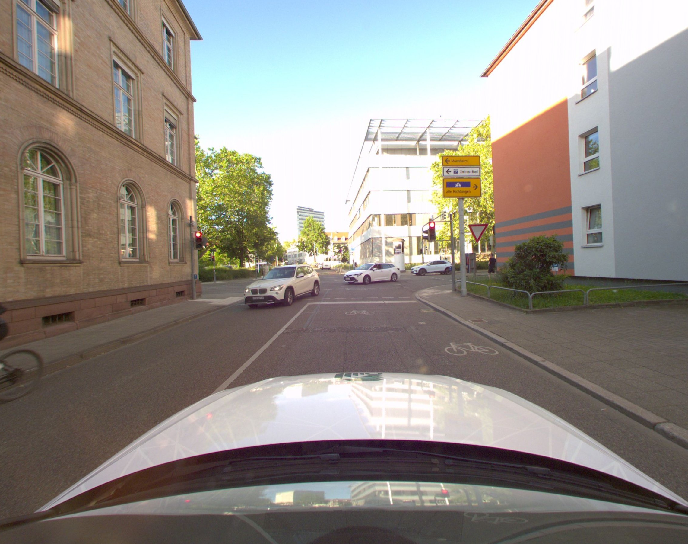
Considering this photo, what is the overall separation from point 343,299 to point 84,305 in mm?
8055

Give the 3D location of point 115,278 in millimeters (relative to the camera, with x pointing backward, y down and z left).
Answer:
(-9462, 179, 7129)

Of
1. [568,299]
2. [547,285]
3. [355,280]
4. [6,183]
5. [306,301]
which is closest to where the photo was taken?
[6,183]

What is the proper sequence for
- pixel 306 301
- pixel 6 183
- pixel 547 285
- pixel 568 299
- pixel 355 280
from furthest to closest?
pixel 355 280, pixel 306 301, pixel 547 285, pixel 568 299, pixel 6 183

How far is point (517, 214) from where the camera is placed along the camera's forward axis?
1474 cm

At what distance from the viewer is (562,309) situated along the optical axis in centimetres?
736

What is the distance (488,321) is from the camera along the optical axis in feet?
23.1

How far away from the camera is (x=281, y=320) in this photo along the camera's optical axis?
8.23 m

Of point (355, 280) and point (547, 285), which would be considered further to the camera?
point (355, 280)

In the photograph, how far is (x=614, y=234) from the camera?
31.9 feet

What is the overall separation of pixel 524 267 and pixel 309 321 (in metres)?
6.70

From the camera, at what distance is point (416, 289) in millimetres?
15767

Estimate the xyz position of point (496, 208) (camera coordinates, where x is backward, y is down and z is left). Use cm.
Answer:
(-1650, -364, -891)

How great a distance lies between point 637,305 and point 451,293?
236 inches

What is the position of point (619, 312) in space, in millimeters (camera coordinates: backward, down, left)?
(-6639, 937, -6465)

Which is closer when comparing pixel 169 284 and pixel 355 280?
pixel 169 284

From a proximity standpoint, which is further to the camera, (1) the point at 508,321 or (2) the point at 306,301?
(2) the point at 306,301

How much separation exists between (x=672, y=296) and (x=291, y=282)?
11.4 metres

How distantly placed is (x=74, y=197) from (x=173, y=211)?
5.87 meters

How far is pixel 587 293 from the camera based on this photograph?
24.3ft

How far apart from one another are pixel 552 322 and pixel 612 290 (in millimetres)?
3836

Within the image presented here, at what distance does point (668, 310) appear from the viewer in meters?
6.40

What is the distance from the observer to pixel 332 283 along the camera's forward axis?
21170mm
